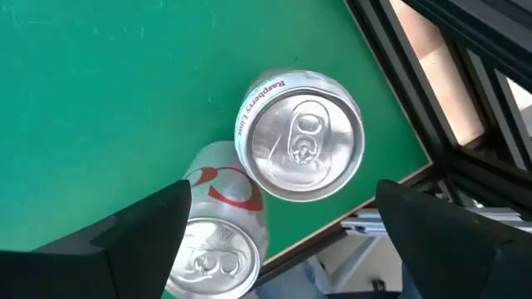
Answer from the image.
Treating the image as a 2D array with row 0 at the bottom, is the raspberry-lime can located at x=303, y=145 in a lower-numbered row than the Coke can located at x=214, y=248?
no
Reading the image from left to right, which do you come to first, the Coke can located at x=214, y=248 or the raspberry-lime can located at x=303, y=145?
the Coke can
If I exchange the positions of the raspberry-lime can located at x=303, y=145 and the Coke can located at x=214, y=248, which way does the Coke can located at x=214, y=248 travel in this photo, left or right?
right
